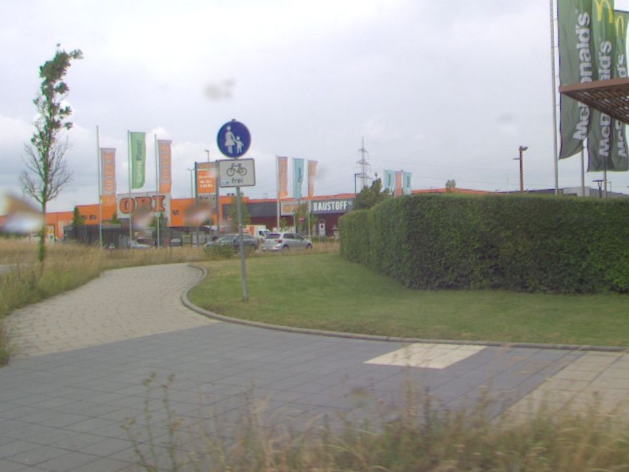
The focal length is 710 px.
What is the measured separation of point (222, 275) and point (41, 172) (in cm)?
636

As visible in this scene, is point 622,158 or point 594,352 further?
point 622,158

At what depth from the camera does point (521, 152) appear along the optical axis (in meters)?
42.1

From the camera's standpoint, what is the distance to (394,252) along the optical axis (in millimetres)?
14574

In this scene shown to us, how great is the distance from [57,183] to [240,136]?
32.4 ft

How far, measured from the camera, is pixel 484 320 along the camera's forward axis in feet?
29.2

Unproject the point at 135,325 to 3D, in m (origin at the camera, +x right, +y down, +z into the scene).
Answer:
(-2.47, 1.20, 10.35)

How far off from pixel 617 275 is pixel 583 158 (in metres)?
17.6

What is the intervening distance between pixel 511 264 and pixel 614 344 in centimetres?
491

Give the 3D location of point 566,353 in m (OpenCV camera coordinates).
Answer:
(2.49, 1.11, 6.79)

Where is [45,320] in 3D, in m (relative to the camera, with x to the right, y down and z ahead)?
(-4.01, 1.24, 11.26)

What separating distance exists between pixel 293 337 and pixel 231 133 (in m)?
4.39

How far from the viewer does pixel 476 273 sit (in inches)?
479

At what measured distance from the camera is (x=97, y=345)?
8.88 meters

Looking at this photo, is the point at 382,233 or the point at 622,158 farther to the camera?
the point at 622,158

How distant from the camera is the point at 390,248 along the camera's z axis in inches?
599

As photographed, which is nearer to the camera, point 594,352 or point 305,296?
point 594,352

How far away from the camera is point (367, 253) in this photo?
65.9ft

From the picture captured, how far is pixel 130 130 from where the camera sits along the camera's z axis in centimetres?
5948

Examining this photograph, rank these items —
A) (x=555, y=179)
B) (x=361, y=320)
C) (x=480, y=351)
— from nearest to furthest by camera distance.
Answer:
(x=480, y=351)
(x=361, y=320)
(x=555, y=179)

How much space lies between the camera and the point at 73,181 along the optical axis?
20617 mm

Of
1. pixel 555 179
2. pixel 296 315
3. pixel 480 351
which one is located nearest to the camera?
pixel 480 351

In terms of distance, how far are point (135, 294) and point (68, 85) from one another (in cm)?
816
